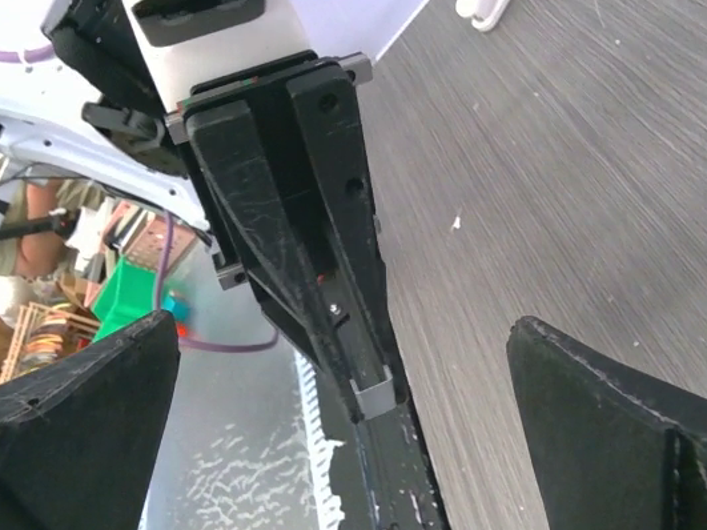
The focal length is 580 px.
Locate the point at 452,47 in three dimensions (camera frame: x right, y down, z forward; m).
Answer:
(0.105, -0.233, 0.610)

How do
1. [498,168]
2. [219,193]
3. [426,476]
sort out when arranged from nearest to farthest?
[219,193]
[426,476]
[498,168]

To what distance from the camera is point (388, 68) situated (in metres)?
0.70

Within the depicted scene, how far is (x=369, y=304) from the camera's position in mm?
212

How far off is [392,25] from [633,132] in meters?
0.42

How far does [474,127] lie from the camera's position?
53.3 cm

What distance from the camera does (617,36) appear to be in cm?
44.0

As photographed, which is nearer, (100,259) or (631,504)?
(631,504)

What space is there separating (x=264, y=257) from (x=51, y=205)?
1.45 m

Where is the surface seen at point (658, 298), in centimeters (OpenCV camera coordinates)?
(18.2, 2.0, 34.3)

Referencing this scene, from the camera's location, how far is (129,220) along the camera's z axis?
1044 mm

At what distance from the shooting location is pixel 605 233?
38.6 centimetres

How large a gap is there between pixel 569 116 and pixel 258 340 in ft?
1.41

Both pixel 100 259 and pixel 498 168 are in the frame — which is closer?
pixel 498 168

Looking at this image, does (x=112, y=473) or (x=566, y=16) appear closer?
(x=112, y=473)

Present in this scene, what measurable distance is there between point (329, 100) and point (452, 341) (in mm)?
295

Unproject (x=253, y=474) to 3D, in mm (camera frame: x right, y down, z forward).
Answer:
(-103, 216, 597)

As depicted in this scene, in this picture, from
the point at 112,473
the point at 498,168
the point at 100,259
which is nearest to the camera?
the point at 112,473

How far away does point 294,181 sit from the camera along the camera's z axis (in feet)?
0.74

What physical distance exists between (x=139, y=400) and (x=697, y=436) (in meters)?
0.10

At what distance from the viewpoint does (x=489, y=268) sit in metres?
0.46

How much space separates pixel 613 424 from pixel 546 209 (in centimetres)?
36.5

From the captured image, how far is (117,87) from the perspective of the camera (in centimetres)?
27.3
